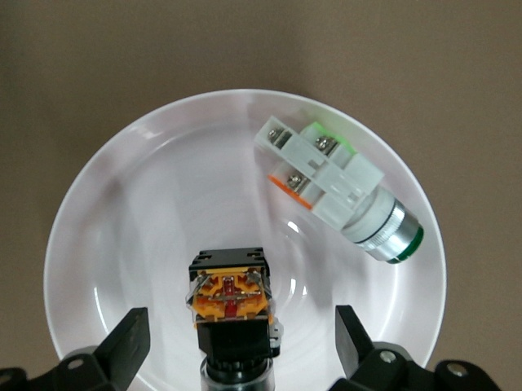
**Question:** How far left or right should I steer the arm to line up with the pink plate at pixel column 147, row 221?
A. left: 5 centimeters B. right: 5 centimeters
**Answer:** A

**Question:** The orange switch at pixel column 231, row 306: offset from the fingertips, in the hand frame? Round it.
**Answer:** Left: 0 centimeters, then up: 2 centimeters, then back: 3 centimeters.

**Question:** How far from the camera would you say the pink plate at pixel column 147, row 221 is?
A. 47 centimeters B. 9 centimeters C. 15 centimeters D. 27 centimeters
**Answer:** C

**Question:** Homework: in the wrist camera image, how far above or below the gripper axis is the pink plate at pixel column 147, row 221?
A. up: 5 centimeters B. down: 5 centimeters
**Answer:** A

